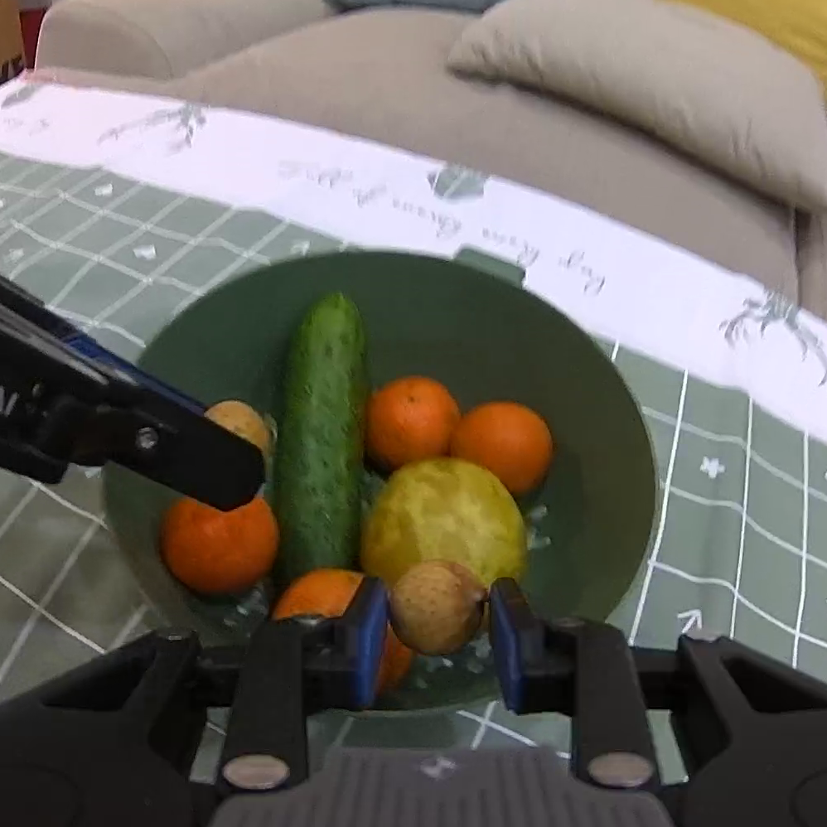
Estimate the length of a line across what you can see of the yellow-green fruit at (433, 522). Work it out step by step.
Actual size ~ 5.7 cm
Edge pixels: (365, 522), (524, 522)
Size in the image = 524 - 365 = 159 px
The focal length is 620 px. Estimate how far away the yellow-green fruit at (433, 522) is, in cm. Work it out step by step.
Depth = focal length * actual size / size in the image = 620 * 5.7 / 159 = 22.2 cm
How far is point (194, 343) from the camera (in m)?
0.24
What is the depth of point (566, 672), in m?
0.10
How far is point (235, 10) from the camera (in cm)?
67.7
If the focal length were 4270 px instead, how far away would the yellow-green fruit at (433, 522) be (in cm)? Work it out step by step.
Depth = focal length * actual size / size in the image = 4270 * 5.7 / 159 = 153.1 cm
